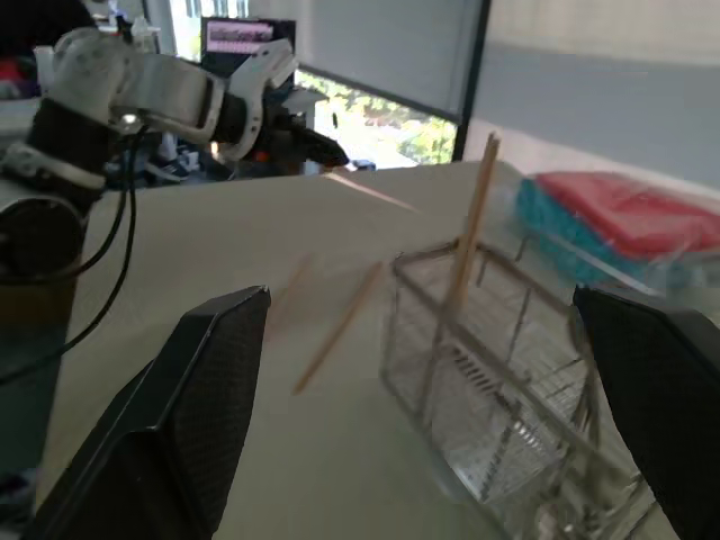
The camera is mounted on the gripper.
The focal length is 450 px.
Which is the more faraway one, the spot at pixel 390,329 or the spot at pixel 225,347?
the spot at pixel 390,329
Is the distance from the camera to the spot at pixel 672,379 greater than the distance to the spot at pixel 586,206?
no
How far does the camera sit from the spot at pixel 519,513 in meters? A rough figure will do.
approx. 0.29 m
Is the spot at pixel 140,447 further away from the camera than the spot at pixel 542,182?
no
